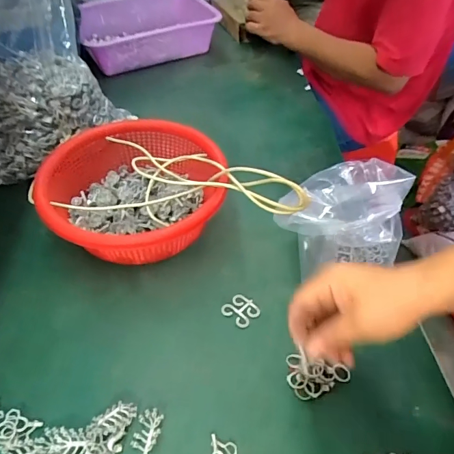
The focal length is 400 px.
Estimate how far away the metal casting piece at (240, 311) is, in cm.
45.7
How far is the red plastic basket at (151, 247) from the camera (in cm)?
51.2
